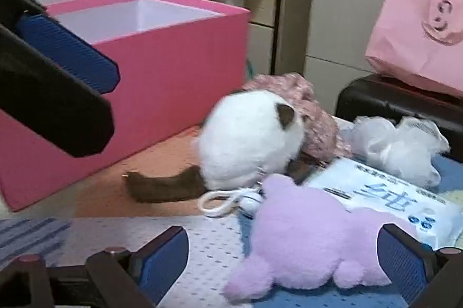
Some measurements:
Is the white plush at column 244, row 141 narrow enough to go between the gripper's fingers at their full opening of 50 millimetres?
no
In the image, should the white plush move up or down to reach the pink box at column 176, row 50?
up
